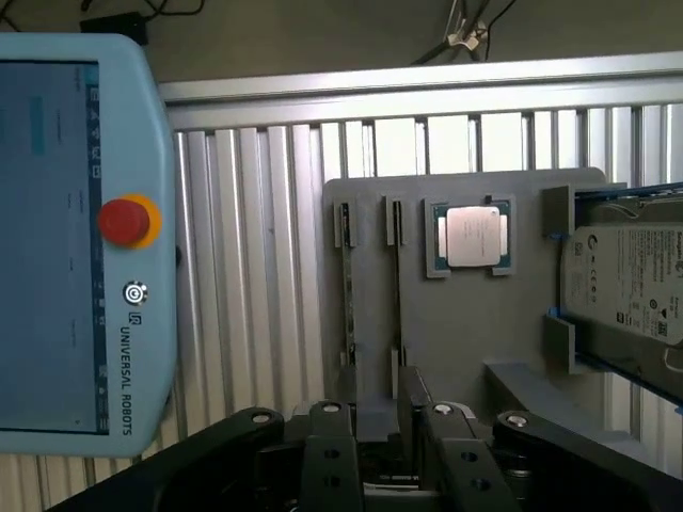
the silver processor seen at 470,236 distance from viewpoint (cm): 29.8
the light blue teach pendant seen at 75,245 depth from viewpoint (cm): 29.3
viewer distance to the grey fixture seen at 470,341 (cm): 31.8
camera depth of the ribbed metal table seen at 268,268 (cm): 33.2
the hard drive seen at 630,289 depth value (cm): 23.3
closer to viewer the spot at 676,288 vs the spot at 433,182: spot at 676,288
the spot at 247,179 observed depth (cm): 32.5
